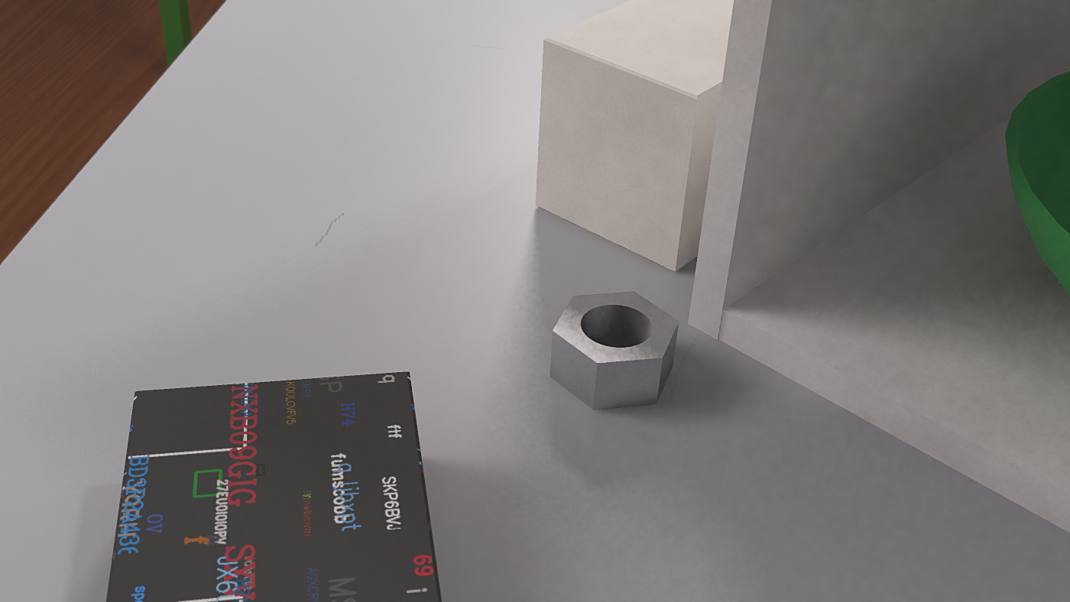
the nut at [611, 366] observed depth ... 0.344 meters
pixel [312, 189] to the nut at [611, 366] straight line ... 0.152 meters
point-to-point distance pixel [543, 175]–pixel [893, 392] ... 0.145 meters
